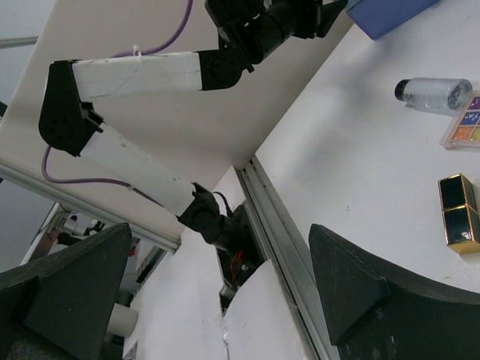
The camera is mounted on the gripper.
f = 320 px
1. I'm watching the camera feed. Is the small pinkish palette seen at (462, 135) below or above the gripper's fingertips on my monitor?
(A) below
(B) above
(B) above
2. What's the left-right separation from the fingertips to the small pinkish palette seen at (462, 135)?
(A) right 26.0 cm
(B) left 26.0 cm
(A) right 26.0 cm
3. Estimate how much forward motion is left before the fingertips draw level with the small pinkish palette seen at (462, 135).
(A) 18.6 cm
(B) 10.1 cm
(A) 18.6 cm
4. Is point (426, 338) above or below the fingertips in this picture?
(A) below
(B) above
(A) below
